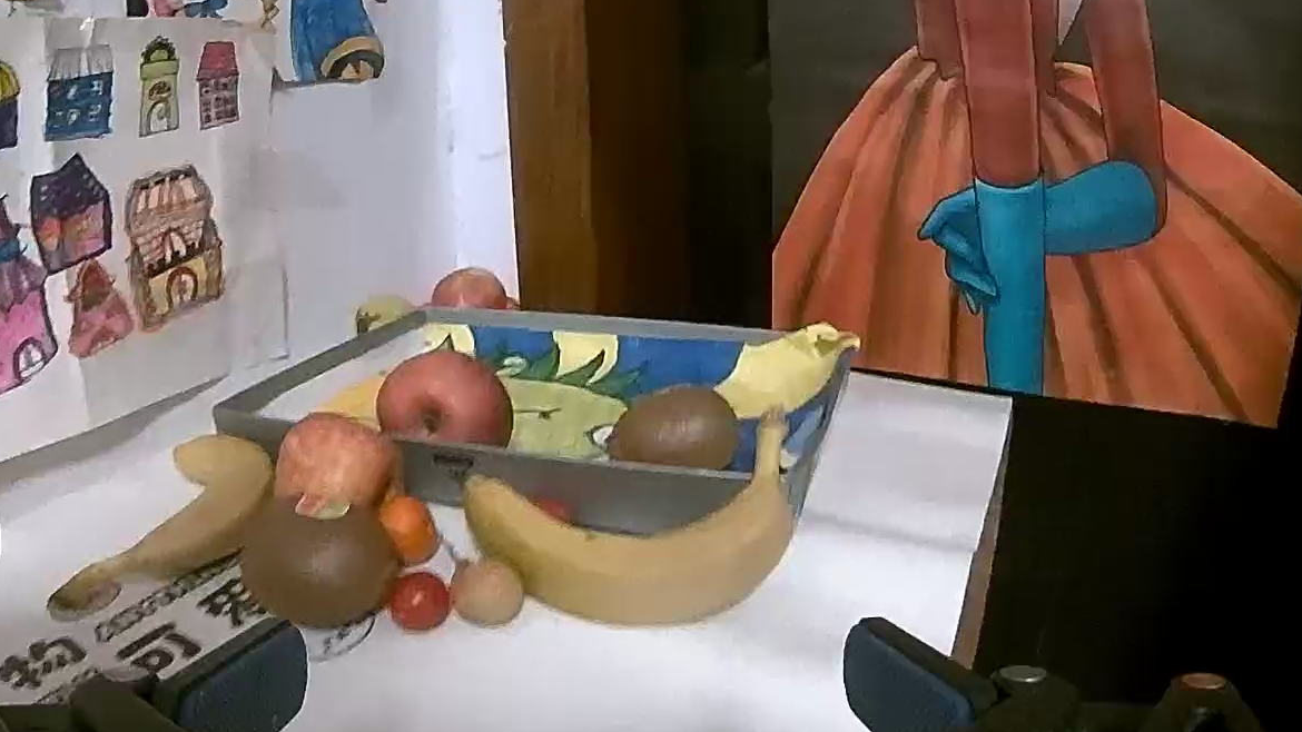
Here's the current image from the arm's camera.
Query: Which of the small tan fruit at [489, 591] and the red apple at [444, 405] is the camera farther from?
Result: red apple
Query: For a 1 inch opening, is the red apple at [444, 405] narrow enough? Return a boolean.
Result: False
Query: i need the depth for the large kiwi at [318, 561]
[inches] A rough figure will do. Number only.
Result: 13
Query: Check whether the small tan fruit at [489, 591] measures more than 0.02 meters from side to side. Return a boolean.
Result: True
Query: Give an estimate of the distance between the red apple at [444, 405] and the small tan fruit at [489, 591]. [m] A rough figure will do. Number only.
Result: 0.13
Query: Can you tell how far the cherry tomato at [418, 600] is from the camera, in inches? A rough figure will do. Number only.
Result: 13
